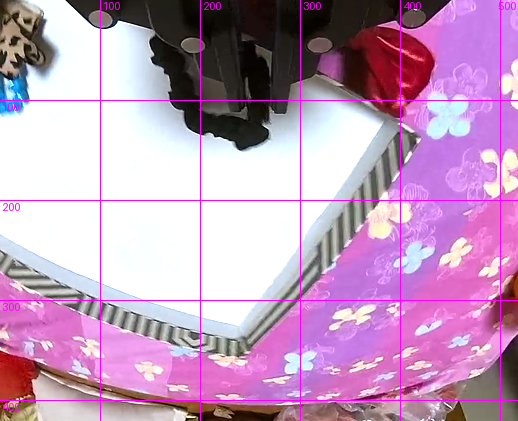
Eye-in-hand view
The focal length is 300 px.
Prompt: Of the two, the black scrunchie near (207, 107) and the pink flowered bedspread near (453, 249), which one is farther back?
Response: the pink flowered bedspread

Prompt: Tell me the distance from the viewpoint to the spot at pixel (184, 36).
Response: approx. 0.069 m

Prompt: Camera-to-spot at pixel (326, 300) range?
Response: approx. 0.265 m

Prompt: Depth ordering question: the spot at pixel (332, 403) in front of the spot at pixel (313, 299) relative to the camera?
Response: no

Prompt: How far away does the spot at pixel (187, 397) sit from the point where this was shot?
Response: approx. 0.437 m

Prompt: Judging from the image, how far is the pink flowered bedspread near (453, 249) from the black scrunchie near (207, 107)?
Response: approx. 0.245 m

